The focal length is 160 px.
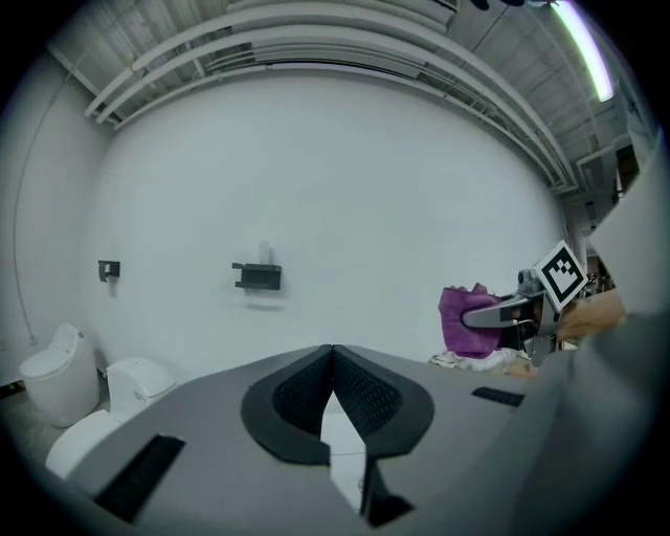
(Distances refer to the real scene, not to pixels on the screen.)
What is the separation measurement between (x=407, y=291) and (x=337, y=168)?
0.65 meters

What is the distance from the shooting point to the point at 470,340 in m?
0.20

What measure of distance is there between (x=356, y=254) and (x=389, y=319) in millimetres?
321

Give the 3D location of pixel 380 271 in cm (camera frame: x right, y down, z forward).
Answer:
(20.0, 1.3, 65.6)

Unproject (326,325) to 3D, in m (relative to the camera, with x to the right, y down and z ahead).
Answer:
(-0.031, 0.233, 0.628)

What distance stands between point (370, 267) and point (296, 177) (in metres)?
0.51

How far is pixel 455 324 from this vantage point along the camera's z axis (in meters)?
0.21

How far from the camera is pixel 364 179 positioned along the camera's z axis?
2.170ft

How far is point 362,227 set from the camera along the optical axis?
2.144 ft

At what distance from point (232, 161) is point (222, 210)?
26.2 centimetres

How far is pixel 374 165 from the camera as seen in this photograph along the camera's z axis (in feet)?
2.19

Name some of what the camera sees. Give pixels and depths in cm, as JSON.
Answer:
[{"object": "dark wall-mounted holder", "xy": [258, 275], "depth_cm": 58.9}]

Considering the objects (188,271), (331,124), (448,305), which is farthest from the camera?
(331,124)

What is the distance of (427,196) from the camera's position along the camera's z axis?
0.69m

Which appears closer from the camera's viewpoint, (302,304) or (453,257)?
(302,304)

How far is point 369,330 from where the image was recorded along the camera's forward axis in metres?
0.64

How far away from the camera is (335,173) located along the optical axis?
25.55 inches

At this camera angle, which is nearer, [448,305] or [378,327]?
[448,305]
